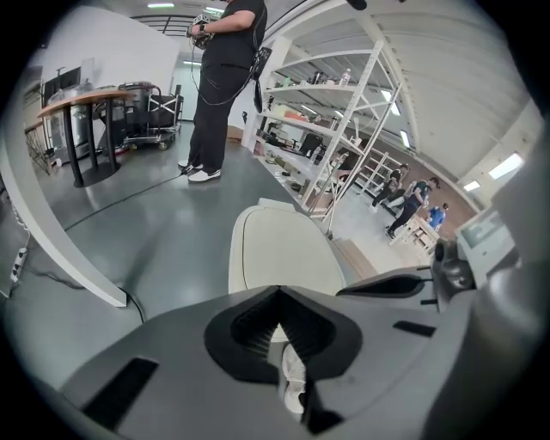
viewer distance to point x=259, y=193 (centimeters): 115.6
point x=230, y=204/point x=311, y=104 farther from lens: point x=311, y=104
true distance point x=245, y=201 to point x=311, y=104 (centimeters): 185.5
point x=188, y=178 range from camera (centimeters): 92.9
